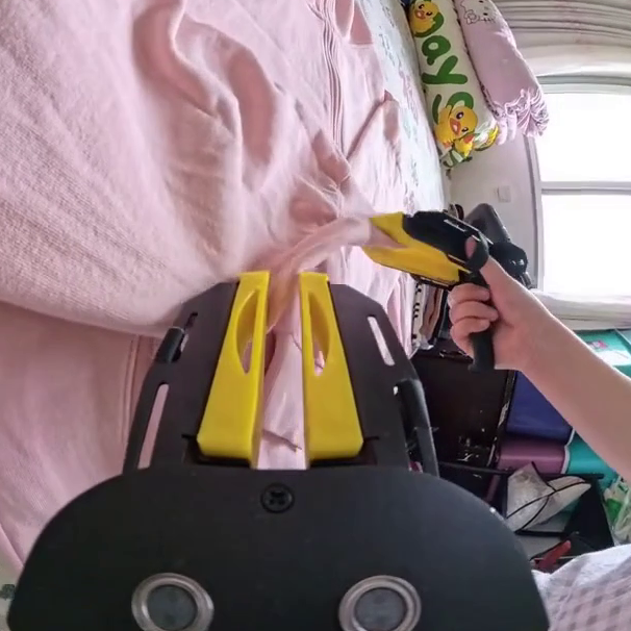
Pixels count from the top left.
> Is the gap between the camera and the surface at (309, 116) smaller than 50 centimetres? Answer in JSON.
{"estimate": true}
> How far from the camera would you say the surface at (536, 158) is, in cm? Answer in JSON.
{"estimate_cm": 132.6}
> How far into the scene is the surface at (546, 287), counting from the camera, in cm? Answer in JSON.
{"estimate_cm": 156.1}
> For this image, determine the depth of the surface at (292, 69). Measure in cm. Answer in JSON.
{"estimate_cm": 23.4}
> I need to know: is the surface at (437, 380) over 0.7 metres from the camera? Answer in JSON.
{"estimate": true}
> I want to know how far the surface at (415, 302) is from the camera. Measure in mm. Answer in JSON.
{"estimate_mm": 796}
